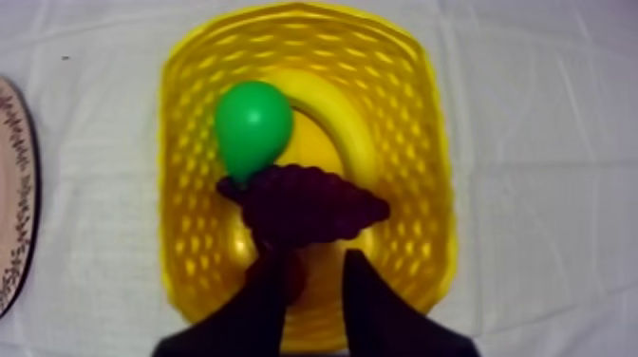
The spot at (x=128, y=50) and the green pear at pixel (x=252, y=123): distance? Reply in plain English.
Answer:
About 196 mm.
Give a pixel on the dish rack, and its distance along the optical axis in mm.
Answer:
I don't see a dish rack.
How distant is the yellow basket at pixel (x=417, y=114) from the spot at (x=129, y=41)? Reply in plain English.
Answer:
292 mm or so.
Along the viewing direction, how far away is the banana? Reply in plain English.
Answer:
Its depth is about 290 mm.
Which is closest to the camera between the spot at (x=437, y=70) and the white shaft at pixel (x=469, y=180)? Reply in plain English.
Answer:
This photo doesn't show any white shaft.
